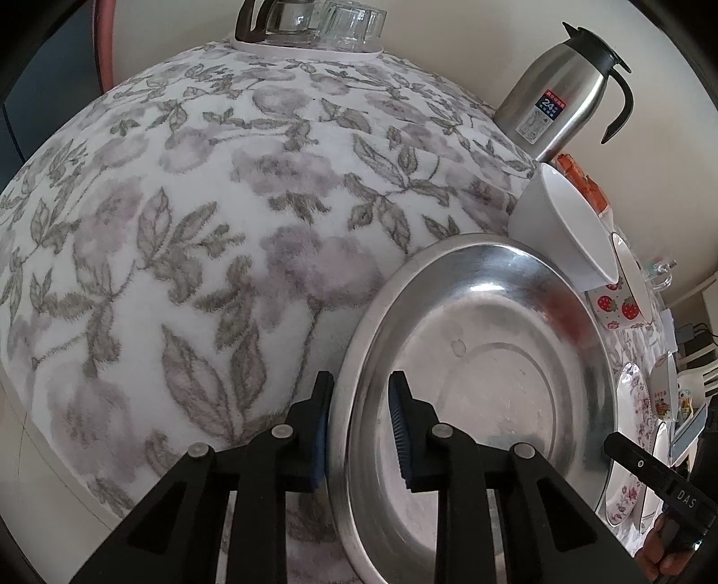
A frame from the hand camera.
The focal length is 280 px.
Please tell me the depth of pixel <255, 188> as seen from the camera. 15.4 cm
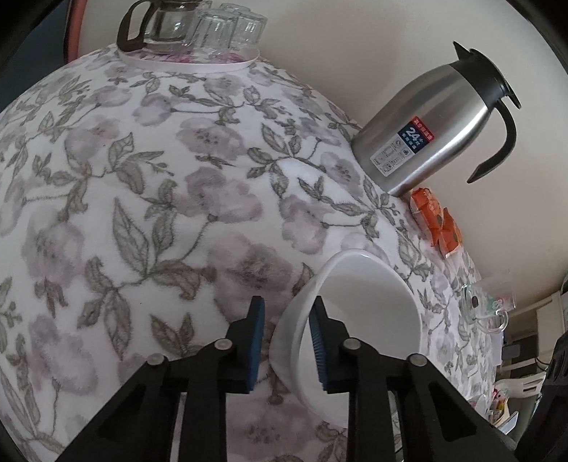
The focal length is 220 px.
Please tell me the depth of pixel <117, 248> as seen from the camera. 12.5 cm
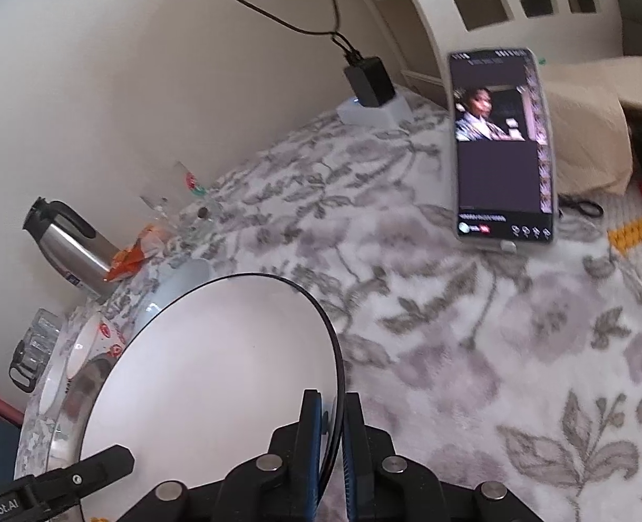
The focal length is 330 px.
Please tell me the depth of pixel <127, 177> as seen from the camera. 60.5 cm
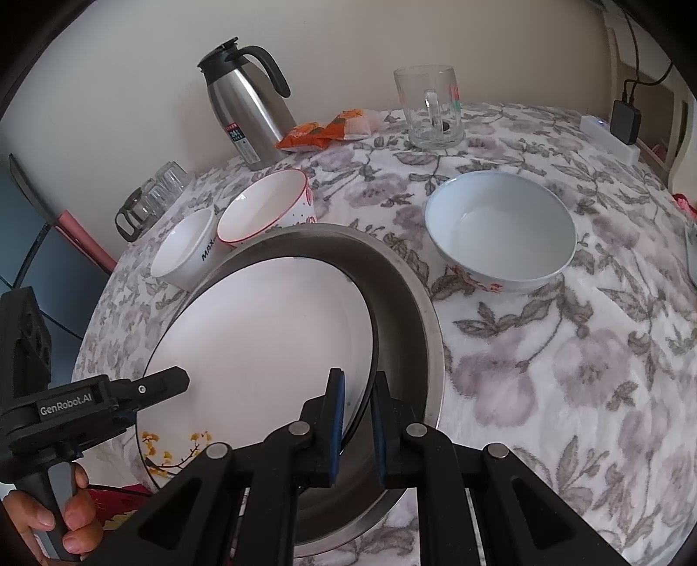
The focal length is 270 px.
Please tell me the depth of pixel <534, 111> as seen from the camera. 30.6 cm
